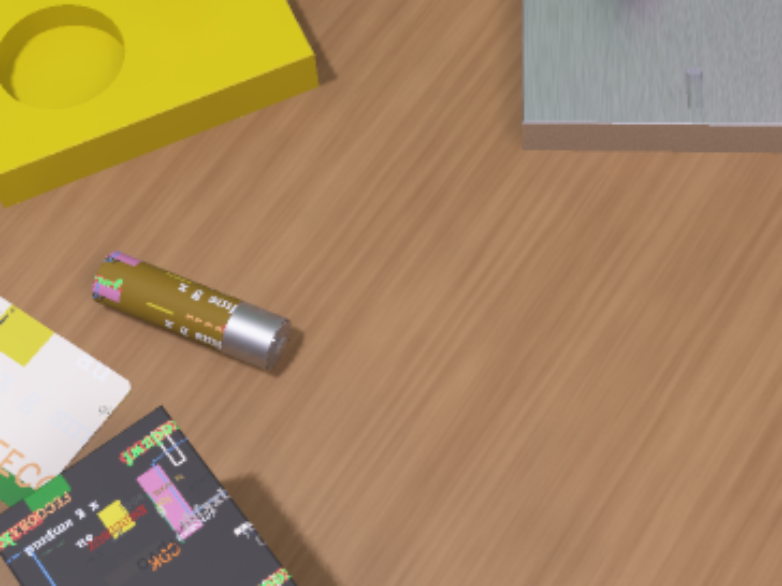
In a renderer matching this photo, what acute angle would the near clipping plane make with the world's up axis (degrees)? 63
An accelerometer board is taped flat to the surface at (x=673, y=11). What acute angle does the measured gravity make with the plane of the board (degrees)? 90
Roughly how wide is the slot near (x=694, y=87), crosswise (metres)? 0.006
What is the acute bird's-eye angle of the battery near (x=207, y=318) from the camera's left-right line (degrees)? 25
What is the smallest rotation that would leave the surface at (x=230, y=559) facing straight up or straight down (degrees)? 0
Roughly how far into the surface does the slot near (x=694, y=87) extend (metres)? 0.004
